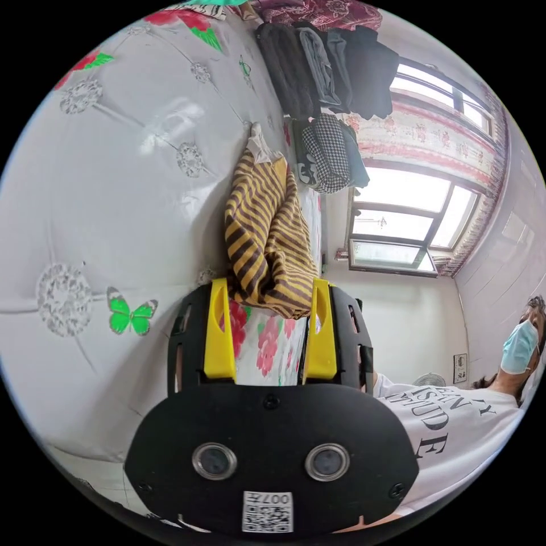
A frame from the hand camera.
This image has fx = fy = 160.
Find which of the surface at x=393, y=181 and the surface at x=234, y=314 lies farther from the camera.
The surface at x=393, y=181

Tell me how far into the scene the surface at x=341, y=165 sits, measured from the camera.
0.47 m

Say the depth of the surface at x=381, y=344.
1.78 m

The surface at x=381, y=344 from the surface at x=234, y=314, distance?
2.36 m

